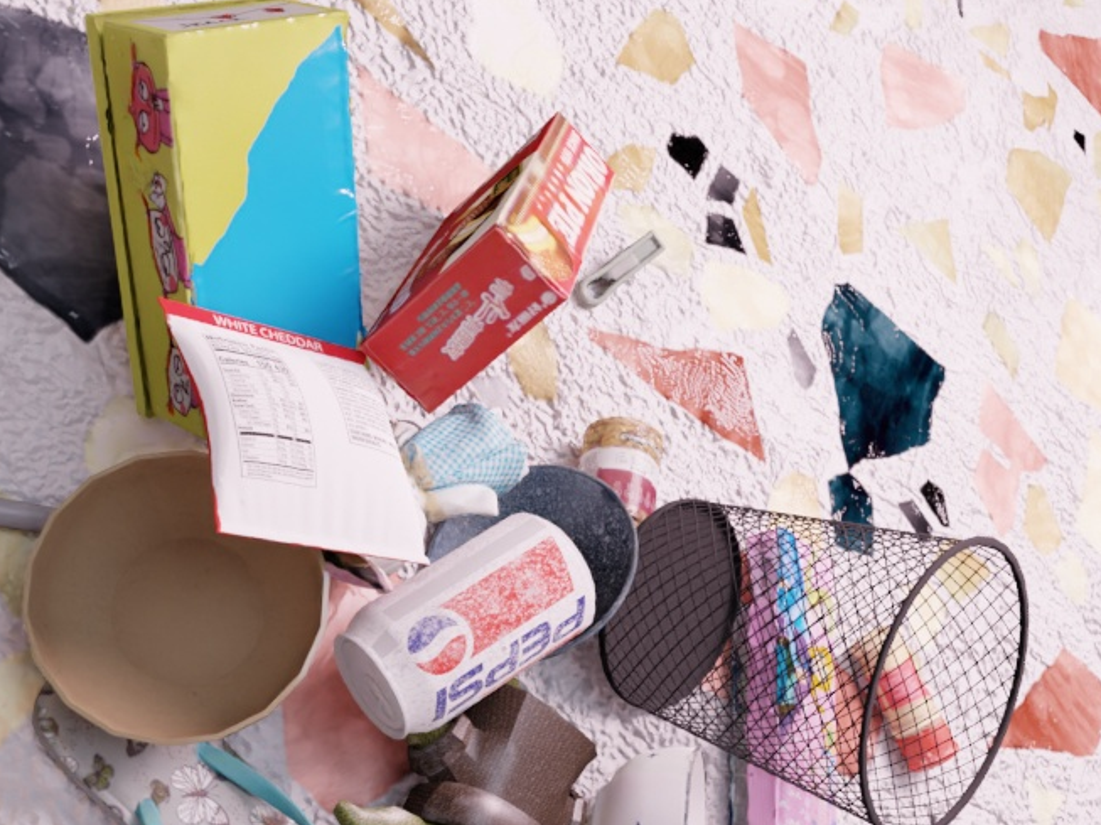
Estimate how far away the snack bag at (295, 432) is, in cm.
79.6
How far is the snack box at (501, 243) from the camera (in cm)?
94.1
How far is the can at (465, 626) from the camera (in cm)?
86.4
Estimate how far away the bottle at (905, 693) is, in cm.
115.8
